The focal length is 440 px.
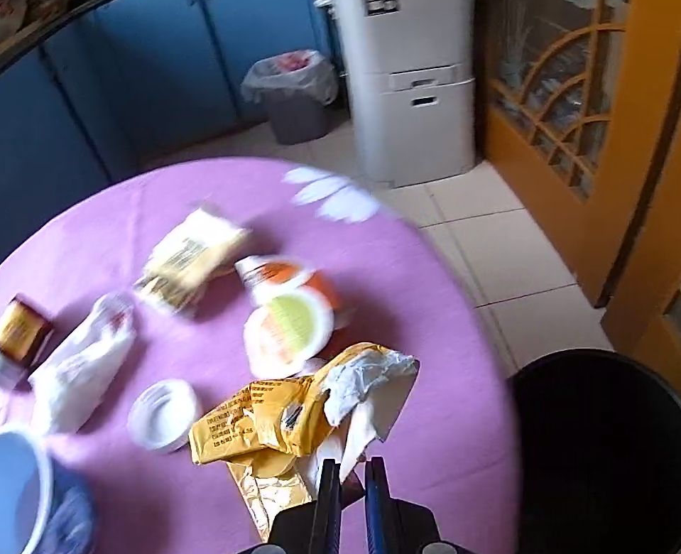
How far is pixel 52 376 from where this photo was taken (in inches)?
8.94

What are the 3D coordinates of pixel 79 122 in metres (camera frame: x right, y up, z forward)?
(-0.843, 0.549, 1.195)

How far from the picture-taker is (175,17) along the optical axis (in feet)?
4.29

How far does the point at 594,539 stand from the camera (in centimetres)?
40.3

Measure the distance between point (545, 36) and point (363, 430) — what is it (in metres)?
1.03

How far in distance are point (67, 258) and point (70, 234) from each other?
39 millimetres

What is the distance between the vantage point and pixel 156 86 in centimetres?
148.8

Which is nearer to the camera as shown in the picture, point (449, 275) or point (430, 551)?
point (430, 551)

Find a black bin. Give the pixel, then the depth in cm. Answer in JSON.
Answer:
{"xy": [601, 468], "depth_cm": 42.9}

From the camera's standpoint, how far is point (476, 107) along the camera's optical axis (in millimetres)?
1276

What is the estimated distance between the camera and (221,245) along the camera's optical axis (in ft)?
0.92

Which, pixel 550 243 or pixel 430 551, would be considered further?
pixel 550 243

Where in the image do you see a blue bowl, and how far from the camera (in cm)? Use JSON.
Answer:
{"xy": [11, 503], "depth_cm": 19.0}

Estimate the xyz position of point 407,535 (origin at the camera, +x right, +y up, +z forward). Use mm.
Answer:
(14, -55, 81)

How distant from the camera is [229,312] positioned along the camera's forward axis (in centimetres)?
27.2

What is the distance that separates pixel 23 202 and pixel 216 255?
36.11 inches

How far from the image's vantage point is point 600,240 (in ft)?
2.71

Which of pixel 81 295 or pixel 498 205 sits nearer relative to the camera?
pixel 81 295

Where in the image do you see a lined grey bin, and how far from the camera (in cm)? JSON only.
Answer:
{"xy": [292, 95], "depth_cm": 141.7}

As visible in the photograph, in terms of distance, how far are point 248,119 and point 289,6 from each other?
1.664ft
